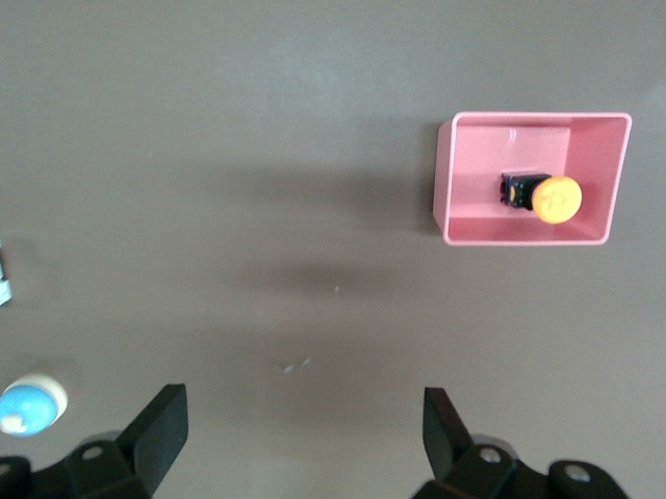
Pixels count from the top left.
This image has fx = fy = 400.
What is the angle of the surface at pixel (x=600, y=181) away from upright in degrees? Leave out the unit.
4
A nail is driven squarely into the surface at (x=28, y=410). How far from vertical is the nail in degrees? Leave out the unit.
24
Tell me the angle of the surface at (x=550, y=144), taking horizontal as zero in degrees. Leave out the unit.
2
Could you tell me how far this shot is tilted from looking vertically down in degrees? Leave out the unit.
16
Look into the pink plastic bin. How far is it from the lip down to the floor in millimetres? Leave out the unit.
68
